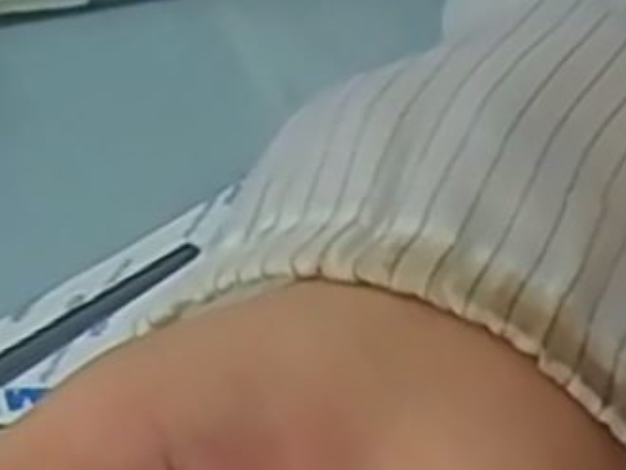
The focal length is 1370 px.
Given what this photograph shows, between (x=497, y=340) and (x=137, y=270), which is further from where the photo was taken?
(x=137, y=270)

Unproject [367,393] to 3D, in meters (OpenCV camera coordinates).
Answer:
(0.007, 0.019, 0.163)

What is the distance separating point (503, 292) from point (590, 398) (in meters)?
0.017

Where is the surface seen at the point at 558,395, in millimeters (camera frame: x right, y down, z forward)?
(30, 20, 164)

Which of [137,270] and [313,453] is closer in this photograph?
[313,453]

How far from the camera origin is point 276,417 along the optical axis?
0.528ft

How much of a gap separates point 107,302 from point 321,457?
5.95 inches

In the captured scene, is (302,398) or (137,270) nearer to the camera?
(302,398)

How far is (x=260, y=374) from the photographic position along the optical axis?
0.535ft

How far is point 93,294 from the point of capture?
305 mm

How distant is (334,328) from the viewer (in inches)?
6.64

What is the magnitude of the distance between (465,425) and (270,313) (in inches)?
1.14

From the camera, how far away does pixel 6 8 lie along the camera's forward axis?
0.448m

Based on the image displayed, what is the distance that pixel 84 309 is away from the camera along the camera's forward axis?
0.302 meters

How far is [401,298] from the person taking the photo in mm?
170

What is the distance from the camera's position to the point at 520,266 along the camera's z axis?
0.172m

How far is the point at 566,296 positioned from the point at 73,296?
15.8 cm

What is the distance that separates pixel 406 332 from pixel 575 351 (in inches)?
0.82

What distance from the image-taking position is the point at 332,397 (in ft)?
0.533

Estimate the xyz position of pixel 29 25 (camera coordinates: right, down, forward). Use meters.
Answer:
(-0.089, -0.066, 0.442)

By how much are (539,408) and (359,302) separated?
0.086 feet
